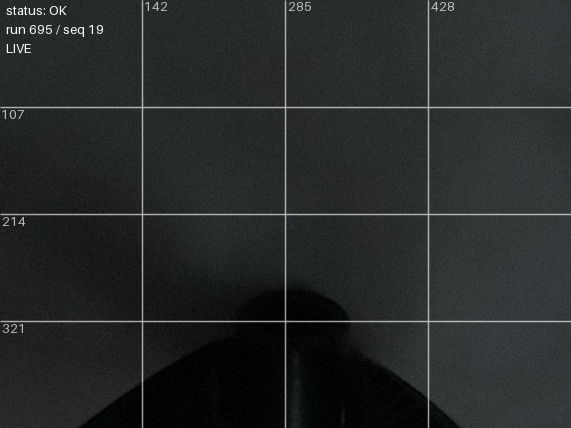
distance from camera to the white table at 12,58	11.1 cm
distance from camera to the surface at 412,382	13.6 cm
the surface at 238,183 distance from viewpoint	11.9 cm
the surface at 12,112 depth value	11.5 cm
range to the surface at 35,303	13.2 cm
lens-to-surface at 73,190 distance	12.1 cm
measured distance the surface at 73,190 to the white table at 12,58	2.4 cm
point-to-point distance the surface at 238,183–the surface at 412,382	5.5 cm
